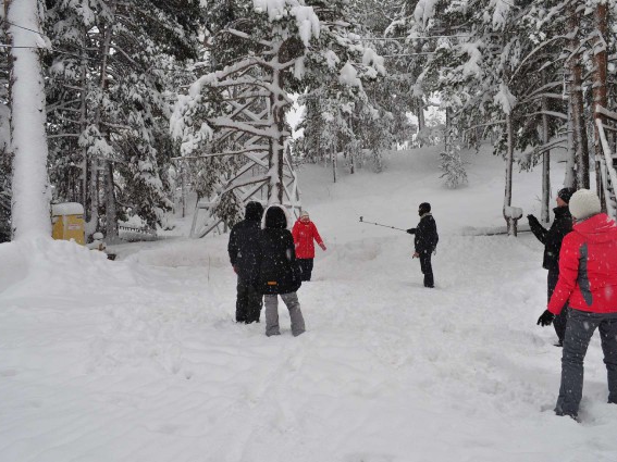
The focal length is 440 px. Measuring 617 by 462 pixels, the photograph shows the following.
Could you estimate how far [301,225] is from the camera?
426 inches

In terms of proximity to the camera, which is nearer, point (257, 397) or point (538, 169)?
point (257, 397)

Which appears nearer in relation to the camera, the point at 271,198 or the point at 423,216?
the point at 423,216

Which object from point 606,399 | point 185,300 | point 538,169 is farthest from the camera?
point 538,169

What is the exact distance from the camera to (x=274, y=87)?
1370 centimetres

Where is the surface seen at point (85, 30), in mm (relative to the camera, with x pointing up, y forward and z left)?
(6516, 14538, 7253)

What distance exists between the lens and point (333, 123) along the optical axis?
93.9 ft

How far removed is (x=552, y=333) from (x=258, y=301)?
4.20m

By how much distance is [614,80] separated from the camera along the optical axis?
50.7 ft

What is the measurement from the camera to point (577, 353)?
11.7 ft

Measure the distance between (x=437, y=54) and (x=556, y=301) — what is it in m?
14.9

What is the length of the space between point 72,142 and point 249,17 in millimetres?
8813

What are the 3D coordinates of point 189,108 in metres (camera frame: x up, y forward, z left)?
(3.27, 11.80, 3.15)

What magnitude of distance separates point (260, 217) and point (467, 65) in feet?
40.3

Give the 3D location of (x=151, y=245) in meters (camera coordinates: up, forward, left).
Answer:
(-0.56, 17.59, 6.19)

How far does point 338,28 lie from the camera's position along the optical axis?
13.5m

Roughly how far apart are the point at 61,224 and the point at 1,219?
6.80m

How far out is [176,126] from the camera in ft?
38.7

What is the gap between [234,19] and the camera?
47.1 ft

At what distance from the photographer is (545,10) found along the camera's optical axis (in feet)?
44.2

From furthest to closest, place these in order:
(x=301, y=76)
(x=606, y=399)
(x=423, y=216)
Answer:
(x=301, y=76) → (x=423, y=216) → (x=606, y=399)

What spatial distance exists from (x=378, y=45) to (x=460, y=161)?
11.2 metres

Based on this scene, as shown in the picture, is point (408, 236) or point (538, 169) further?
point (538, 169)
